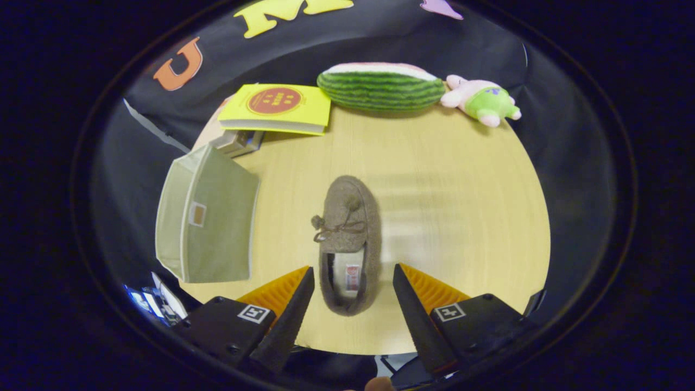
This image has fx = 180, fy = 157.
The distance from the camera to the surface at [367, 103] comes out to 330 mm.
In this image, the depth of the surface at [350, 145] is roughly 363 mm.
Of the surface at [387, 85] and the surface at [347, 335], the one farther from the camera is the surface at [387, 85].
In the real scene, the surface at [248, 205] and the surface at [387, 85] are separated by 402 mm, point to point.
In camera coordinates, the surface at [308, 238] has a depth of 306 mm.
